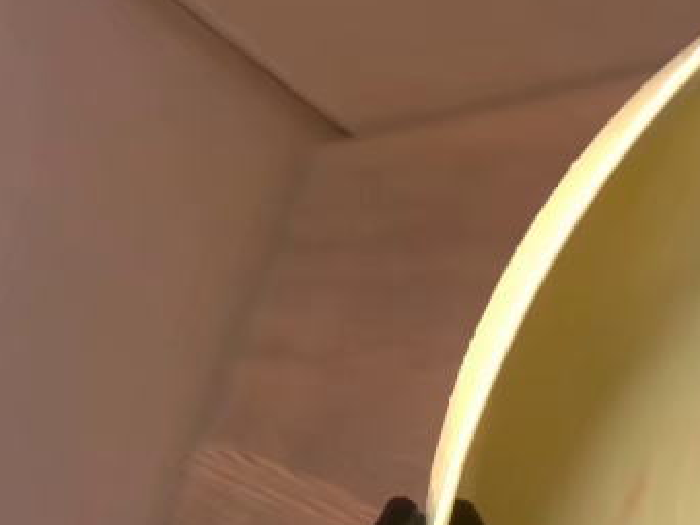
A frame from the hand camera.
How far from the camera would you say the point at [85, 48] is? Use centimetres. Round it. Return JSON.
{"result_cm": 71}

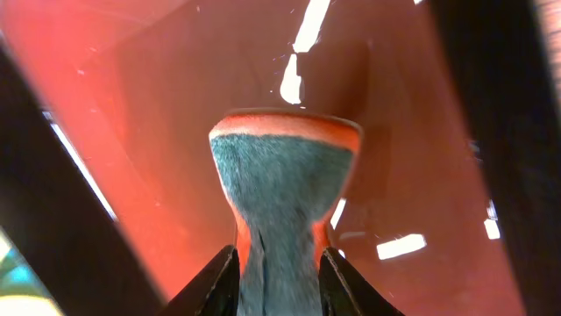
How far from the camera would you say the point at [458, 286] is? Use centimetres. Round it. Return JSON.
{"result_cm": 13}

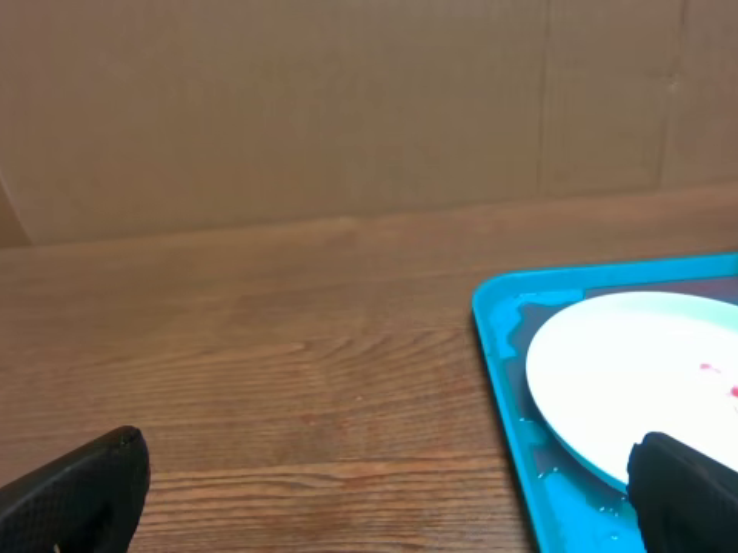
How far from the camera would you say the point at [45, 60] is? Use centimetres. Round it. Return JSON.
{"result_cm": 56}

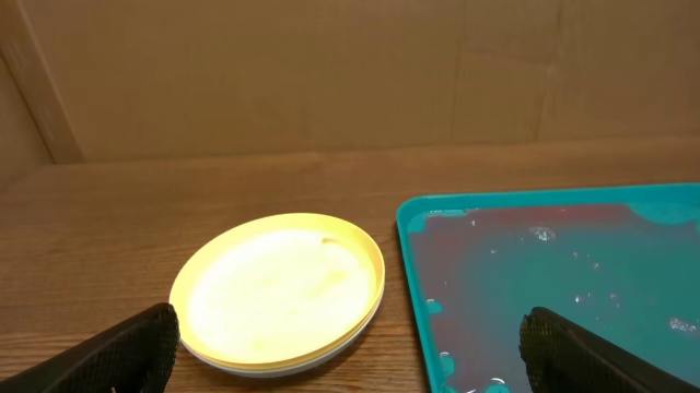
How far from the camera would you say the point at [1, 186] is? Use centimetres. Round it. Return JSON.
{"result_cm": 56}

